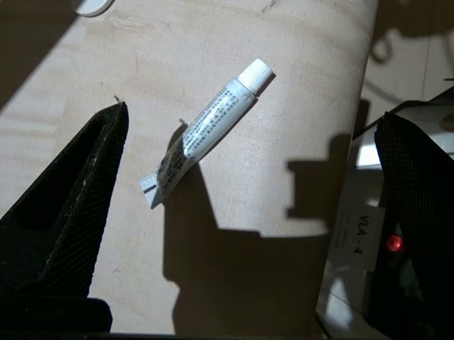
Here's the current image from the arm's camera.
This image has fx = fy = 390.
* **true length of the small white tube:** 7 cm.
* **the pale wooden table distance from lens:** 17 cm.
